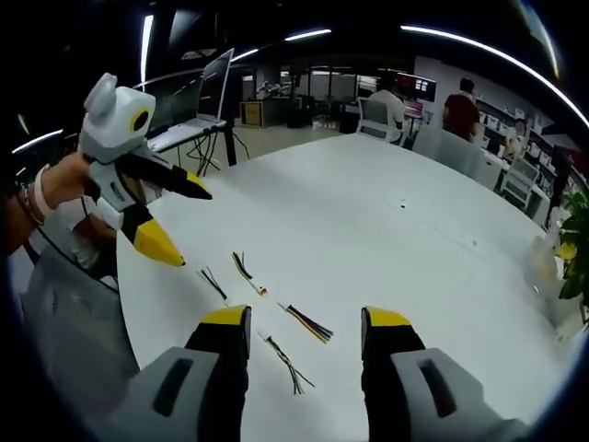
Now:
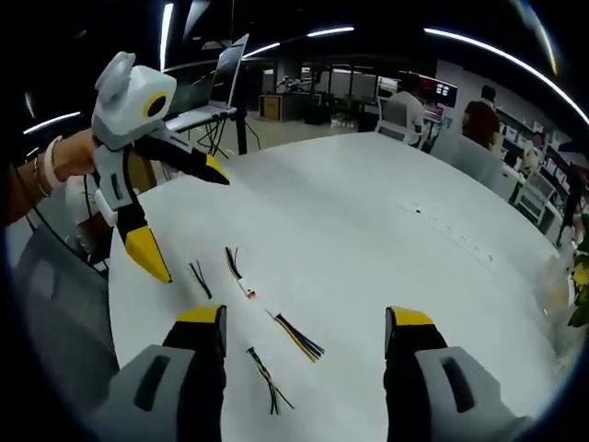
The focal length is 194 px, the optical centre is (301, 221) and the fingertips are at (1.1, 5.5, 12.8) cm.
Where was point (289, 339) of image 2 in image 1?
[301, 326]
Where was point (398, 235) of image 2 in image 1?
[388, 229]
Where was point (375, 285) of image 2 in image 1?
[370, 276]
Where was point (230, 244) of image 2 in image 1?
[236, 249]
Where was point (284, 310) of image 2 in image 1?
[293, 301]
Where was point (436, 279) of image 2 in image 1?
[425, 266]
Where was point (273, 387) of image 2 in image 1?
[293, 369]
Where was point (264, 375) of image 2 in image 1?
[283, 359]
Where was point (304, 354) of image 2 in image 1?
[315, 338]
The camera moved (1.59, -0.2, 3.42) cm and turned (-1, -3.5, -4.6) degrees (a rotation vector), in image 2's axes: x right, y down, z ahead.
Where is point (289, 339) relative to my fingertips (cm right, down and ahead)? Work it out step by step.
In image 1: (301, 326)
Lens distortion: too large to triangulate
Depth ~ 17.9 cm
Right of the camera ~ -1.3 cm
Down from the camera ~ 12.6 cm
Offset = (right, down, depth) - fingertips = (-1.3, 12.6, 17.9) - (1.1, 5.5, 12.8) = (-2.4, 7.1, 5.1) cm
Between the fingers? no
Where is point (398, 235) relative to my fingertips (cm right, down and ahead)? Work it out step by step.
In image 1: (388, 229)
Lens distortion: small
Without the rotation = (388, 229) rotated by (1, 3.5, 4.6) degrees = (402, 233)
Parallax in x = 402 - 398 = 4 px, too small to triangulate
Depth ~ 31.1 cm
Right of the camera ~ 17.2 cm
Down from the camera ~ 2.4 cm
Offset = (right, down, depth) - fingertips = (17.2, 2.4, 31.1) - (1.1, 5.5, 12.8) = (16.1, -3.1, 18.3) cm
Between the fingers? no
